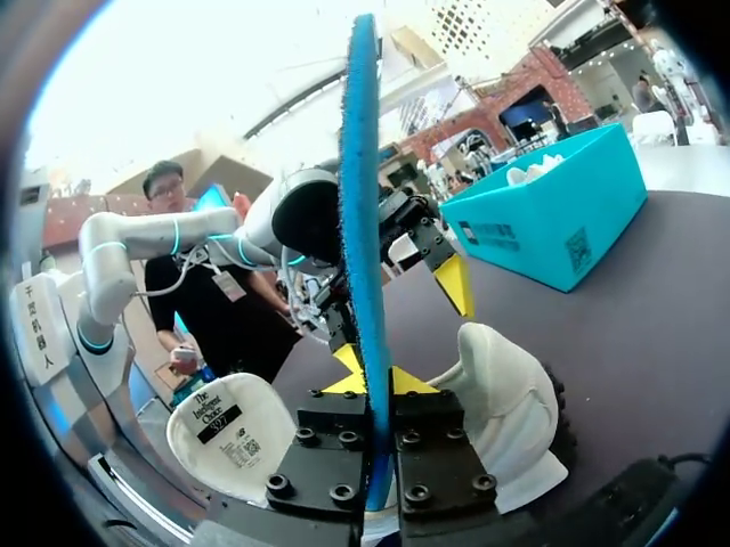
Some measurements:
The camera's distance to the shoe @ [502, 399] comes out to 9 cm.
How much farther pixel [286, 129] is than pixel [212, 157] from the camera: 173 cm.
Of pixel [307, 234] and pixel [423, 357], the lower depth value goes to pixel [307, 234].
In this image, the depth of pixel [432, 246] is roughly 16 cm.
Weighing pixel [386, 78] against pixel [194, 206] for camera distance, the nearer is pixel [194, 206].
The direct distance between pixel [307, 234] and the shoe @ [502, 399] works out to 18 cm.
